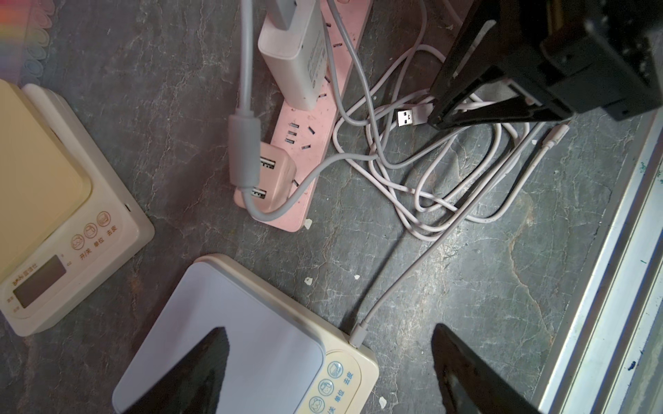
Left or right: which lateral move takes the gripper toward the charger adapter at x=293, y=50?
left
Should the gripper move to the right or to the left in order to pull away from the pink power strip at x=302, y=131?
right
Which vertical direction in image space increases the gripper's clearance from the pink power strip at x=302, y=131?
down
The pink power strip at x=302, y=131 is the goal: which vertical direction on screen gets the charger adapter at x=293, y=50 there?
down
